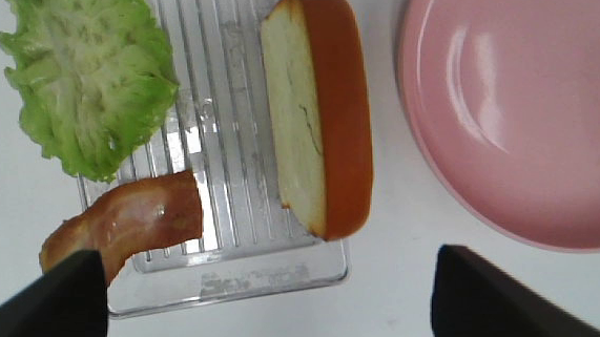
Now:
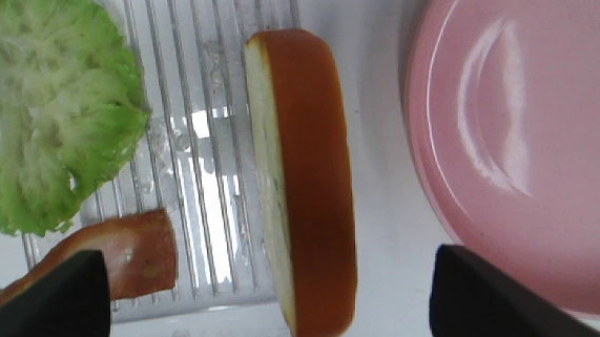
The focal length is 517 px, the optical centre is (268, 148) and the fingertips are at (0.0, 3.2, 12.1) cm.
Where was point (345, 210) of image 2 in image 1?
[365, 130]
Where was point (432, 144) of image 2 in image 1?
[423, 107]
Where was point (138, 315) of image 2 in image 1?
[169, 263]
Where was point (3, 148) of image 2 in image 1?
[63, 104]
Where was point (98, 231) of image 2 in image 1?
[133, 188]
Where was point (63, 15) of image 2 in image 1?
out of view
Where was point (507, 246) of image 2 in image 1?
[489, 195]
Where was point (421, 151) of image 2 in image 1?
[415, 113]
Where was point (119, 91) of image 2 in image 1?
[152, 65]
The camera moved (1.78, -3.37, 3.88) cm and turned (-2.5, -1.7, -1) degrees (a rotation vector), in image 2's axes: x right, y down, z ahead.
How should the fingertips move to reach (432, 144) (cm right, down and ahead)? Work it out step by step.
In image 1: (423, 107)
Lens distortion: small
Without the rotation = (423, 107) rotated by (2.5, 1.7, 1) degrees = (441, 87)
Shift in y = 87 - 144 = -57 px
Pixels from centre = 87 - 148 = -61 px
Depth = (focal length * move down - pixels from centre * move ahead) / shift = (517 * (-3.37) - (-61) * 3.88) / (-57) = (-1742.29 - (-236.68)) / (-57) = -1505.61 / (-57) = 26.4 cm
Right of the camera = (x - centre x) * depth / focal length = (432 - 268) * 26.4 / 517 = 8.4 cm
Down from the camera = (y - centre y) * depth / focal length = (144 - 148) * 26.4 / 517 = -0.2 cm
Offset = (right, down, depth) - fingertips = (8.4, -0.2, 26.4) - (0.0, 3.2, 12.1) = (8.4, -3.4, 14.3) cm
Between the fingers? no
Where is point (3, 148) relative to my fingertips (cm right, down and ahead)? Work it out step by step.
In image 1: (63, 104)
Lens distortion: small
Without the rotation = (63, 104) rotated by (2.5, 1.7, 1) degrees = (81, 78)
Shift in x = 81 - 3 = 78 px
Pixels from centre = 81 - 268 = -187 px
Depth = (focal length * move right - pixels from centre * move ahead) / shift = (517 * 1.78 - (-187) * 3.88) / 78 = (920.26 - (-725.56)) / 78 = 1645.82 / 78 = 21.1 cm
Right of the camera ~ -10.6 cm
Down from the camera ~ 0.0 cm
Offset = (right, down, depth) - fingertips = (-10.6, 0.0, 21.1) - (0.0, 3.2, 12.1) = (-10.6, -3.2, 9.0) cm
Between the fingers? no
